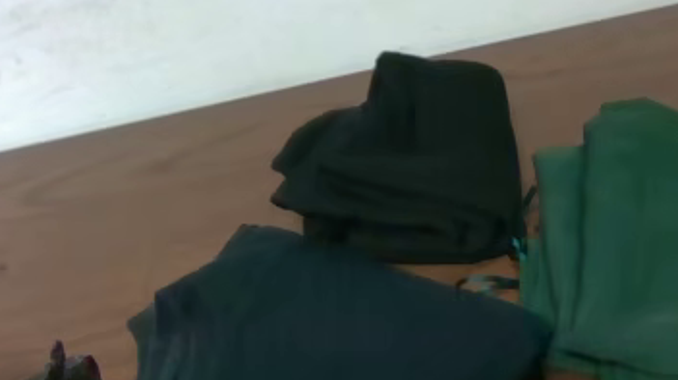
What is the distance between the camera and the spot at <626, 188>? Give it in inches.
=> around 10.7 inches
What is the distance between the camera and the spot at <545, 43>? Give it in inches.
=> around 23.0 inches
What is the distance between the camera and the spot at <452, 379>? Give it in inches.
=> around 10.2 inches
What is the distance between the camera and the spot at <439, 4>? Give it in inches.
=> around 23.5 inches
